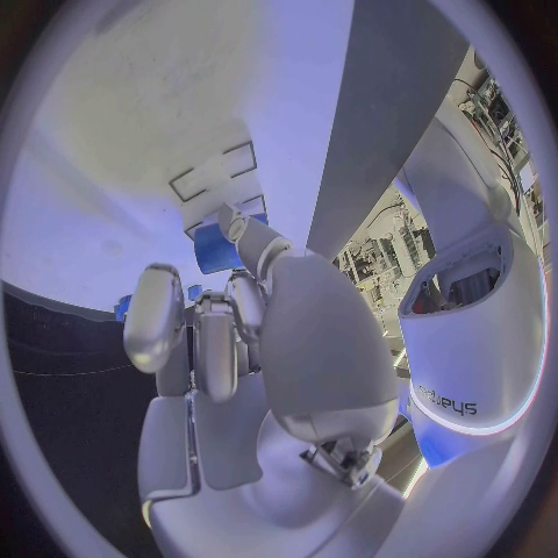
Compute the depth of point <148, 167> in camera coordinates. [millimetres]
70
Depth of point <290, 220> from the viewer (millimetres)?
189
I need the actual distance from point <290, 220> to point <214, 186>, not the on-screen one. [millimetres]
113
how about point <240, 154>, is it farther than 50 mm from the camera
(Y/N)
Y
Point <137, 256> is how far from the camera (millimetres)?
128
